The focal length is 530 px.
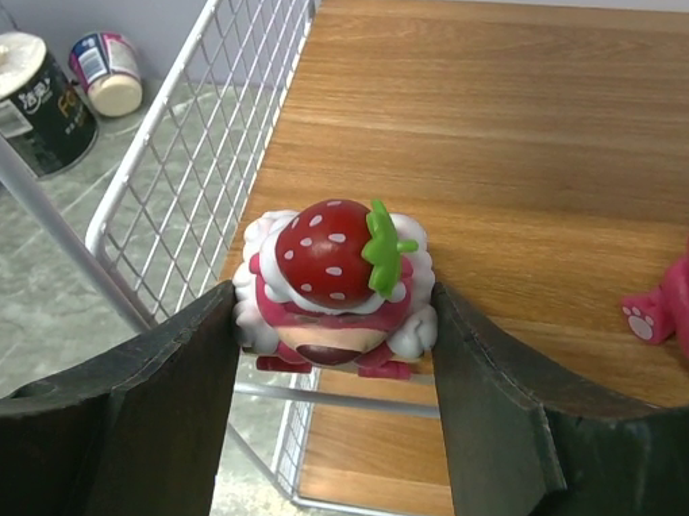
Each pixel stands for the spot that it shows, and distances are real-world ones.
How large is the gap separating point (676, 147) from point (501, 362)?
15.5 centimetres

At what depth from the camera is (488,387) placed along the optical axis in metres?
0.083

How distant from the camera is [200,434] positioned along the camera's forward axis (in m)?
0.112

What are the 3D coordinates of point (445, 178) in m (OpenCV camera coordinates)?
(0.037, -0.029, 0.195)

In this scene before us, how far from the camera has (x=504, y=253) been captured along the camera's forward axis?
177 millimetres

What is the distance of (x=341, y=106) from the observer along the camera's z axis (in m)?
0.219

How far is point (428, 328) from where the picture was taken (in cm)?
13.1

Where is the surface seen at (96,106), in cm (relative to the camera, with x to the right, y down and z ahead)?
(-26.0, -16.0, 55.1)

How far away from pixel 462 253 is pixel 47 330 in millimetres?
405

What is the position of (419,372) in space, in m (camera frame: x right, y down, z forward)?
(0.021, 0.031, 0.148)

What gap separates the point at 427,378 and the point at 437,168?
0.082 meters

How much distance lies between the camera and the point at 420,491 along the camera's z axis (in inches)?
14.17

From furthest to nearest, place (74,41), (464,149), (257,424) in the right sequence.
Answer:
(74,41)
(257,424)
(464,149)

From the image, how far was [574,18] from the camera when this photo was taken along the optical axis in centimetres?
23.9

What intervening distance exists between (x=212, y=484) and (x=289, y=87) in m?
0.164

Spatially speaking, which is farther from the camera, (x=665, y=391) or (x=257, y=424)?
(x=257, y=424)

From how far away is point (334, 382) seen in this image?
172 mm

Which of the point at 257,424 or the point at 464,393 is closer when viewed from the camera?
the point at 464,393

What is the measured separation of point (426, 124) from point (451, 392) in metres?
0.126

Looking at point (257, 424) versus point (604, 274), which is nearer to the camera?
point (604, 274)

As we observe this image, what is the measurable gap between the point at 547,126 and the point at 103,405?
7.41 inches

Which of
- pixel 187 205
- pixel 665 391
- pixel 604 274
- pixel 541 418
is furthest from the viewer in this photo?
pixel 187 205

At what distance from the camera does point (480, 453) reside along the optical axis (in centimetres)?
9.0
